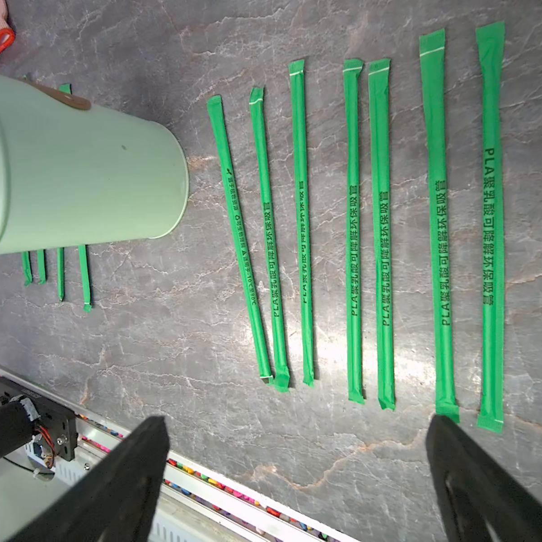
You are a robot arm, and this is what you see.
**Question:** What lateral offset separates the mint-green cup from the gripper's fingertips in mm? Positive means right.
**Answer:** -154

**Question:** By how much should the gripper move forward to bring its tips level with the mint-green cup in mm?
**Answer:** 99

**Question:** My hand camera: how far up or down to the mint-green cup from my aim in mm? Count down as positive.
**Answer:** -56

